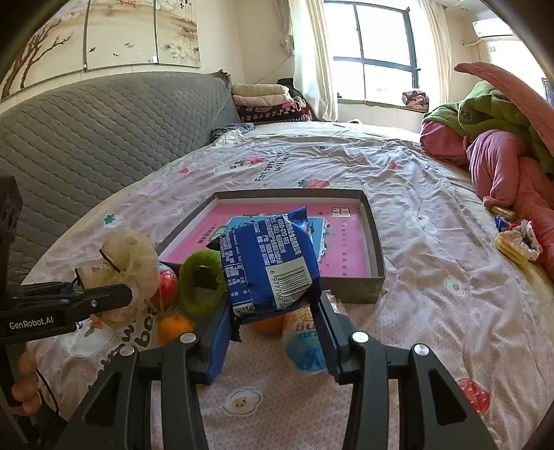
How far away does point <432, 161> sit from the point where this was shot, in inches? Estimated at 23.5 inches.
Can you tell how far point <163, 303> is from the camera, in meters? Looks like 0.203 meters.
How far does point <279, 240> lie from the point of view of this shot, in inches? That's 4.6 inches.
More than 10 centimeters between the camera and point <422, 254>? yes
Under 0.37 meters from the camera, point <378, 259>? yes
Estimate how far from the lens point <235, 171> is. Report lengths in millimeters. Looks like 583 millimeters.
